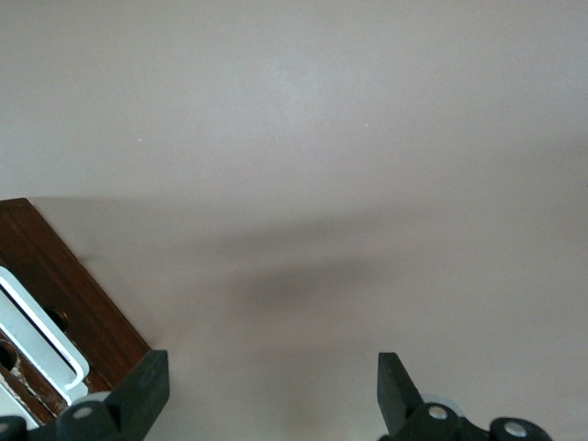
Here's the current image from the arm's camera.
The depth of the white handle at (36, 330) is 41 cm.
The camera's distance to the drawer at (69, 285) comes out to 52 cm.
The point at (235, 300) has a depth from the camera of 59 cm.
The distance between the lens and the point at (444, 325) is 60 cm.
The point at (108, 195) is at a depth of 54 cm.
The distance between the lens and the point at (435, 115) is 52 cm.
